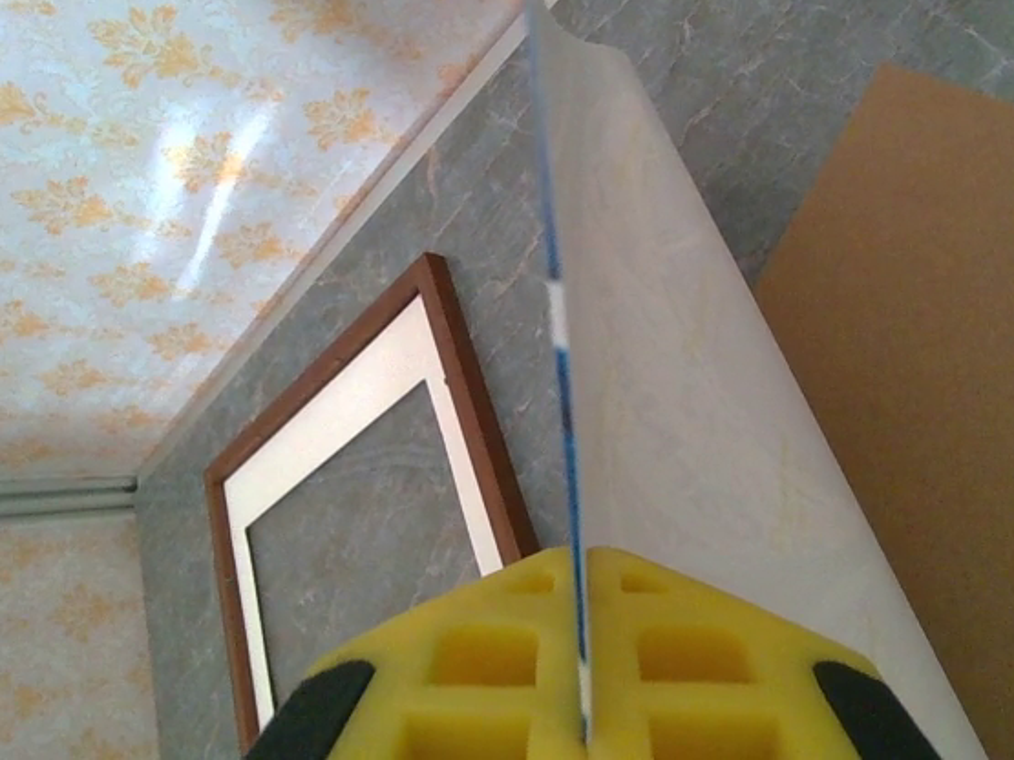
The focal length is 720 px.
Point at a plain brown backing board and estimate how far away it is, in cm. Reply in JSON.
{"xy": [963, 285], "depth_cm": 26.5}
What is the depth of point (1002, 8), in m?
0.268
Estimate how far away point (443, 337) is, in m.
0.434
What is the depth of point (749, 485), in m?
0.263
